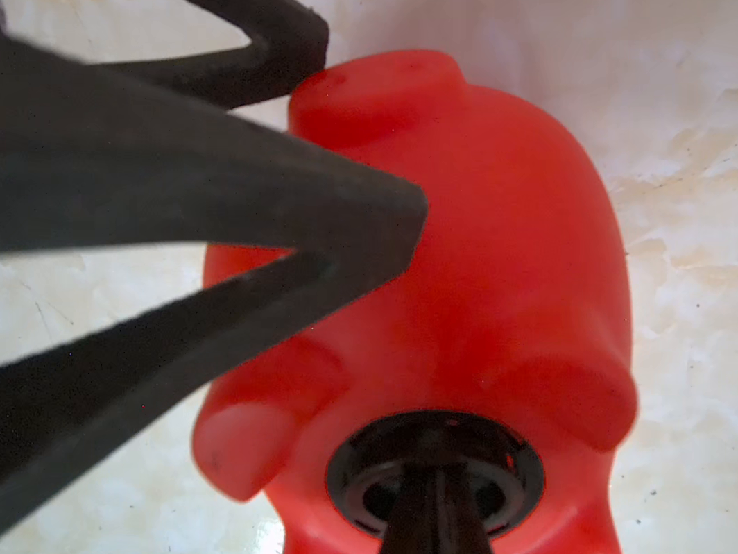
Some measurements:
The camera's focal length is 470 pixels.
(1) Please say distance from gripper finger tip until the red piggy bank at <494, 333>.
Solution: roughly 40mm
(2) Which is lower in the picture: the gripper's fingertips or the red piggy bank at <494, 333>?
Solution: the gripper's fingertips
